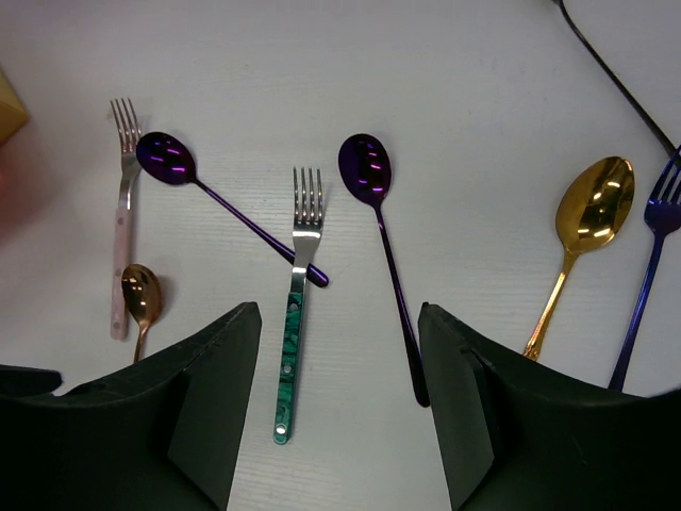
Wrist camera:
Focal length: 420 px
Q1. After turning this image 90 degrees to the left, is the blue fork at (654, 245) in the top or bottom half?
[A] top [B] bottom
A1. [A] top

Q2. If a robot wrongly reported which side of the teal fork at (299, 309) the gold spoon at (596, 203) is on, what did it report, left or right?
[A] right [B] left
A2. [B] left

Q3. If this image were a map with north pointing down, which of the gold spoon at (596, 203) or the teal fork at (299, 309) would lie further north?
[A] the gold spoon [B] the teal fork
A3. [B] the teal fork

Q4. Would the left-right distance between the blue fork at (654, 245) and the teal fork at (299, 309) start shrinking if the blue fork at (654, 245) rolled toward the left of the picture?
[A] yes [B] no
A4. [A] yes

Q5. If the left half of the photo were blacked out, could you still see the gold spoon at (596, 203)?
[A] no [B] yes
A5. [B] yes

